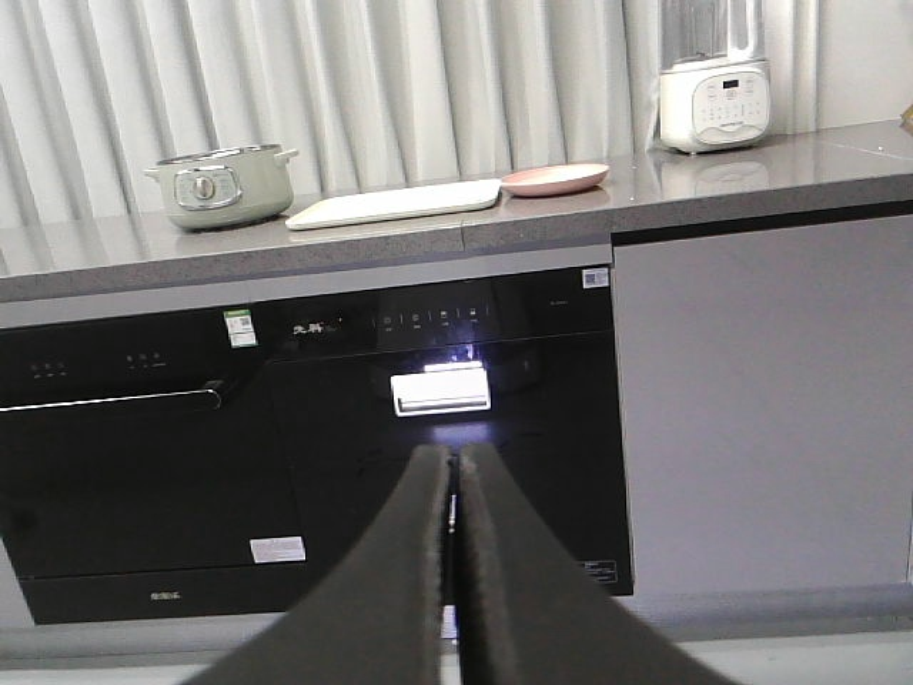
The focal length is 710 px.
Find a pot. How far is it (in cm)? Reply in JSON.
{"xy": [230, 186], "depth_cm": 130.5}
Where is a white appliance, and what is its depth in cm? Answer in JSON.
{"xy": [715, 77], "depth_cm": 138.9}
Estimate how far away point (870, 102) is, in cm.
158.8
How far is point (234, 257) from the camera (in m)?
1.13
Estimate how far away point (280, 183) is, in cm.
138.4
